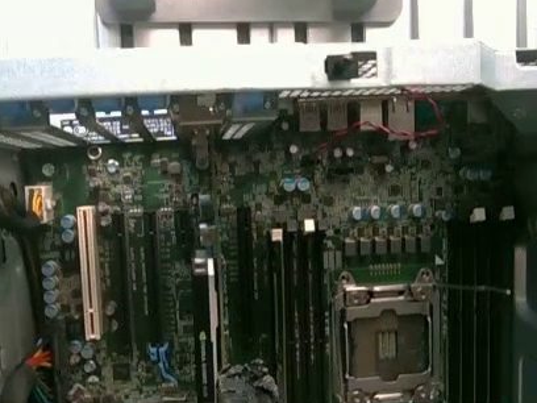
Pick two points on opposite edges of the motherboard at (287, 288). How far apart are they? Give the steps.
True size ≈ 31.7 cm
Opposite edges: (42, 292), (510, 285)
Size in the image = √((510 − 42)² + (292 − 285)²) = 468 px
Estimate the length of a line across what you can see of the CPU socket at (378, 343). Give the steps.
True size ≈ 7.0 cm
Opposite edges: (342, 346), (440, 338)
Size in the image = √((440 − 342)² + (346 − 338)²) = 98 px
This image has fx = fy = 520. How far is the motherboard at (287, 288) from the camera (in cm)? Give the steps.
Depth = focal length × true size / size in the image = 520 × 31.7 / 468 = 35.2 cm
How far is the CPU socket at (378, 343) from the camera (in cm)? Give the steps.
Depth = focal length × true size / size in the image = 520 × 7.0 / 98 = 37.1 cm
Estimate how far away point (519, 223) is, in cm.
34.8
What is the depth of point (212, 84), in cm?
19.0
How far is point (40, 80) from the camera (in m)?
0.19
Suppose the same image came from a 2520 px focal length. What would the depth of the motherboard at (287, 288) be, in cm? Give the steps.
Depth = focal length × true size / size in the image = 2520 × 31.7 / 468 = 170.7 cm
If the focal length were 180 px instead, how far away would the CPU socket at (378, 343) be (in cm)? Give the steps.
Depth = focal length × true size / size in the image = 180 × 7.0 / 98 = 12.9 cm
